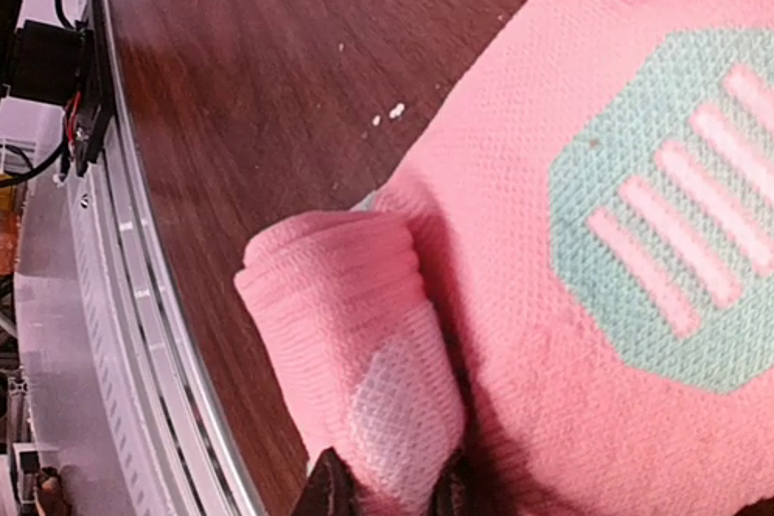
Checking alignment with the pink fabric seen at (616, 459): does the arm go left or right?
Right.
